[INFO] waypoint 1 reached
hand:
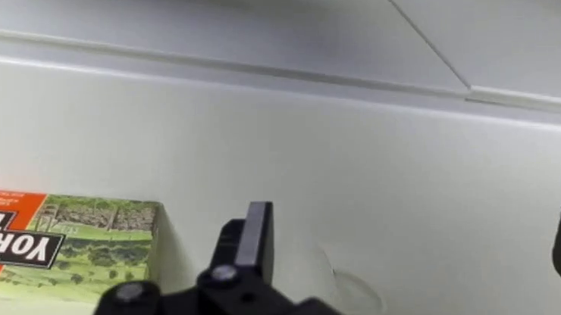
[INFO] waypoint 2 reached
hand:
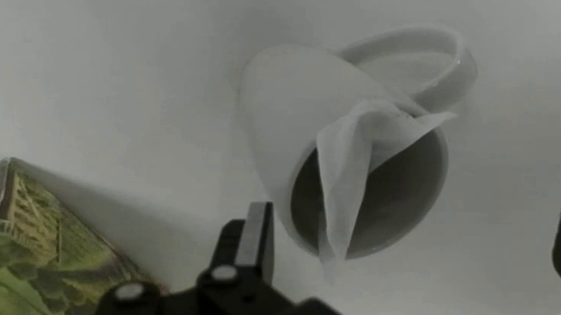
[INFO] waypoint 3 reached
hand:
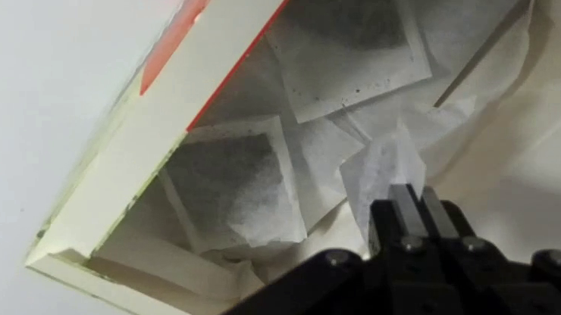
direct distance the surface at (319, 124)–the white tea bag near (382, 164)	129 millimetres.
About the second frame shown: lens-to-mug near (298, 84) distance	211 millimetres.
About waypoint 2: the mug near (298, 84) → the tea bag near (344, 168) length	49 millimetres.
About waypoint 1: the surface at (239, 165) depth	442 millimetres.
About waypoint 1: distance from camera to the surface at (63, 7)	473 millimetres.
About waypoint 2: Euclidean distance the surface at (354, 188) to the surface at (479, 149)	212 millimetres.
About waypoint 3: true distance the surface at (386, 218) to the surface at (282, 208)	172 millimetres.
